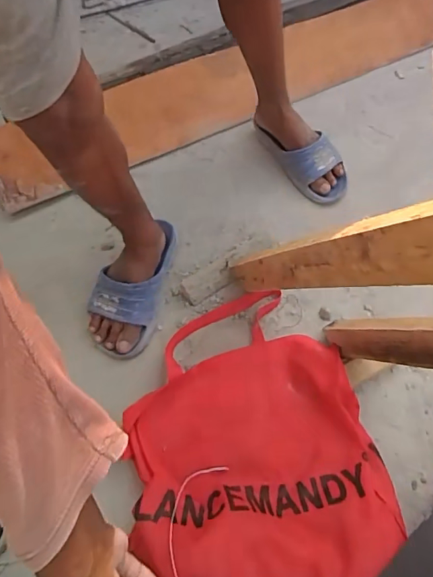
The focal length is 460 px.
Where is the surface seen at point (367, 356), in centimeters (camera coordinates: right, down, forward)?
(22.4, 9.9, 68.3)

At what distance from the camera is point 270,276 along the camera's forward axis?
0.653m

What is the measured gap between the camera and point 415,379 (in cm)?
75.5

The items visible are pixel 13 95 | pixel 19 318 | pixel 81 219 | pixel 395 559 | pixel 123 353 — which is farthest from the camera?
pixel 81 219

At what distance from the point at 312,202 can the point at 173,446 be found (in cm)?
52.8

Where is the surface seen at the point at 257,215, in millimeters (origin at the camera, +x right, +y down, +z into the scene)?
(81, -145, 894)

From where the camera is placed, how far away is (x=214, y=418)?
72.9 cm

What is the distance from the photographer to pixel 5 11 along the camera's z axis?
0.351 m

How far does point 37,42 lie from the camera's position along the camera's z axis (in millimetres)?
372

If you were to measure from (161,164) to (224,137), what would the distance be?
0.499 feet

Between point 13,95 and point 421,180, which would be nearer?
point 13,95

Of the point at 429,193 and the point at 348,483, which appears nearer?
the point at 348,483

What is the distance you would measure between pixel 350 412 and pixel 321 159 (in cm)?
48.9

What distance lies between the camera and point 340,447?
0.693 meters

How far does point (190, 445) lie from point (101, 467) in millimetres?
371

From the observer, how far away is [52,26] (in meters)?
0.375

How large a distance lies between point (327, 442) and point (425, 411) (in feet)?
0.567

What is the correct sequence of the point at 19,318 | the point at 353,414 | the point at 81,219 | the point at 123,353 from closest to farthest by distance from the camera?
the point at 19,318
the point at 353,414
the point at 123,353
the point at 81,219

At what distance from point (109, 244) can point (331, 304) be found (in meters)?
0.429

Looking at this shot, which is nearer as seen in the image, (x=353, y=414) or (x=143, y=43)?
(x=353, y=414)

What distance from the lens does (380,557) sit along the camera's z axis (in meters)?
0.595

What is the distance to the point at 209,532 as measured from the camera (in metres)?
0.618

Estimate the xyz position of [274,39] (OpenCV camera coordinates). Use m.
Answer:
(0.093, -0.397, 0.700)
